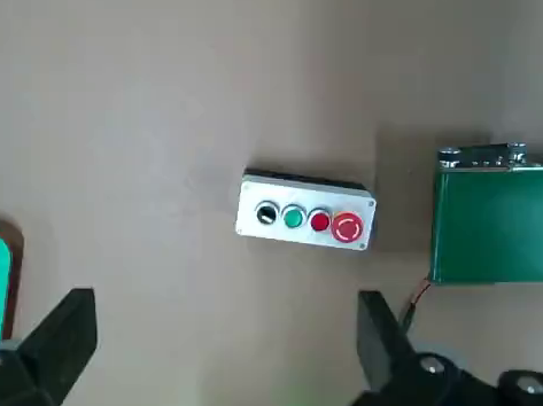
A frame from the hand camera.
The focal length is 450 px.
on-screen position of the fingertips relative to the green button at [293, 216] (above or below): Below.
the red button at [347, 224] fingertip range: 40.6 centimeters.
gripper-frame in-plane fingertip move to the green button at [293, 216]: Right: 5.1 centimeters, down: 7.7 centimeters.
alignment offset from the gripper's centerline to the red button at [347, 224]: Right: 11.6 centimeters, down: 8.4 centimeters.
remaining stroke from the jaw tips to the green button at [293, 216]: 38.9 centimeters.
